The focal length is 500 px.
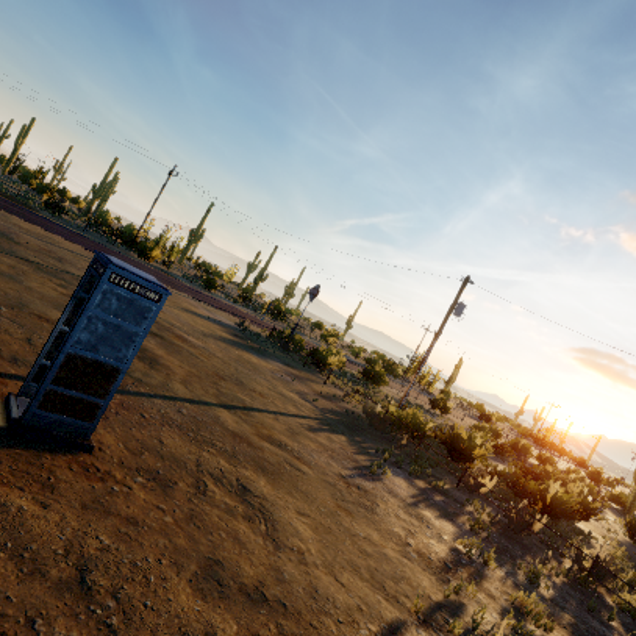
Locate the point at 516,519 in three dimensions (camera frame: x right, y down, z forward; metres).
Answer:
(6.77, 6.89, 17.45)

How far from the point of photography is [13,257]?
59.0 feet

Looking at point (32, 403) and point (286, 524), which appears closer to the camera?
point (32, 403)

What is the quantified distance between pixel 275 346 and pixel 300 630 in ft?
86.4

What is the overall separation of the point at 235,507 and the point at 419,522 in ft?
20.9

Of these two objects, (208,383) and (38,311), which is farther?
(208,383)

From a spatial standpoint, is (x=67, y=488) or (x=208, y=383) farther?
(x=208, y=383)

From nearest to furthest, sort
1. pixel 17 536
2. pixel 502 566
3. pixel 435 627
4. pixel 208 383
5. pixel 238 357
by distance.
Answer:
pixel 17 536
pixel 435 627
pixel 502 566
pixel 208 383
pixel 238 357

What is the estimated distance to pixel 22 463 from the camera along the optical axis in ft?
21.0

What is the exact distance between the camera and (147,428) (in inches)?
376

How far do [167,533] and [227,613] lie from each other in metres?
1.35

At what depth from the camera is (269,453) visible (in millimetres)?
11908

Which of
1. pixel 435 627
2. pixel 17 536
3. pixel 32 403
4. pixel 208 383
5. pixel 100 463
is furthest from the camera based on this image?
pixel 208 383

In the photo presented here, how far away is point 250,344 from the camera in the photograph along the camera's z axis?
27215 mm

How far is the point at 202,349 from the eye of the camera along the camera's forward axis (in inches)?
754

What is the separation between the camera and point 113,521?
6.27 metres

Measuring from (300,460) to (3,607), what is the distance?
8761 millimetres

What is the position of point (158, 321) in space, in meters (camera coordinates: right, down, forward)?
(-6.32, 0.12, 19.71)

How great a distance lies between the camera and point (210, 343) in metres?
21.4

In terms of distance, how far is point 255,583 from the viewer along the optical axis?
6.58m

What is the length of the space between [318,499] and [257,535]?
314cm

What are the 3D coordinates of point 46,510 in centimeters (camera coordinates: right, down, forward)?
(-312, 220, 576)

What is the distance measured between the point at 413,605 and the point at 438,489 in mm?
9620
